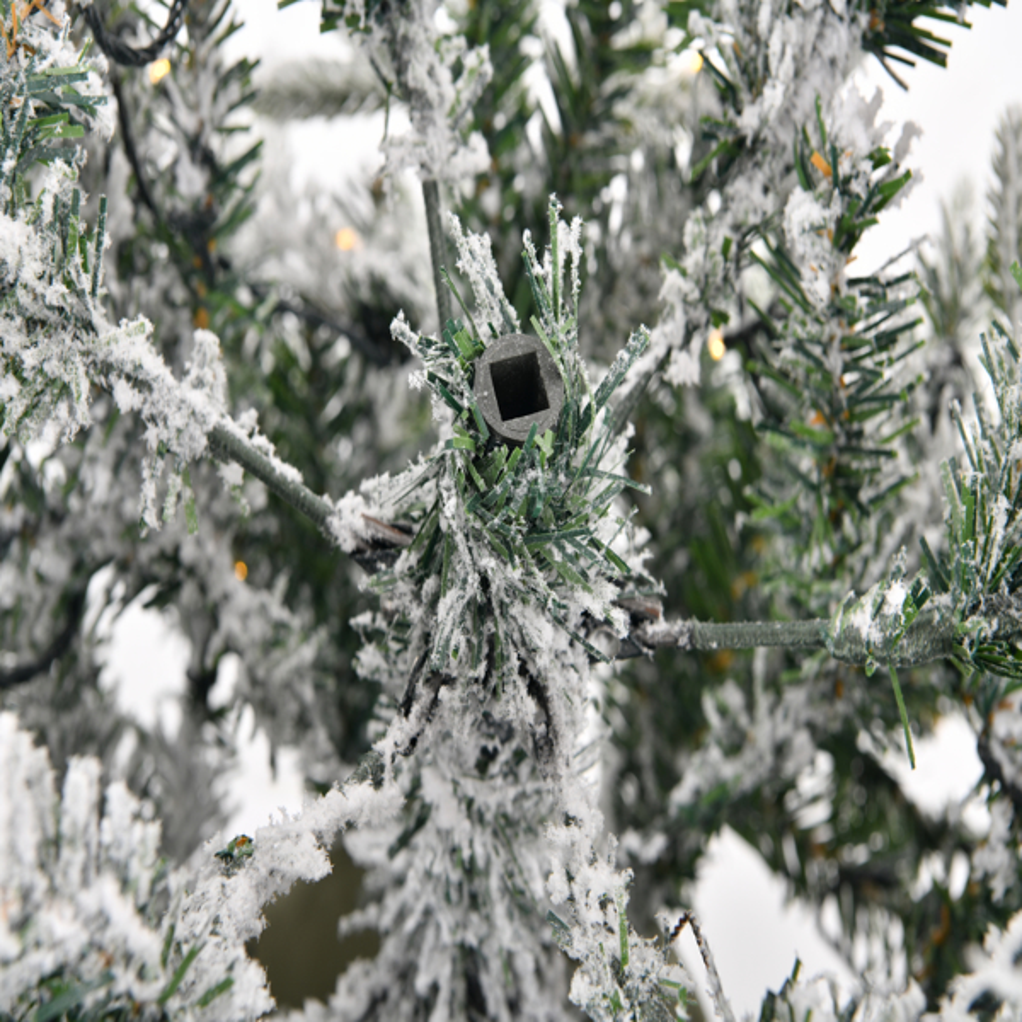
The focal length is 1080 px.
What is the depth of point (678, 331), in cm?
30.3
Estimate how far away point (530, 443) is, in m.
0.232
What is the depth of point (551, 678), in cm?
26.4
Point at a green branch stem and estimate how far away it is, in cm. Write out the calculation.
Location: (808, 636)
Edges: (634, 632), (951, 643)
Span in pixels = √((951 - 634)² + (643 - 632)²) = 317 px
Actual span ≈ 8.0 cm
Depth = focal length · actual span / span in pixels = 1080 · 8.0 / 317 = 27.3 cm
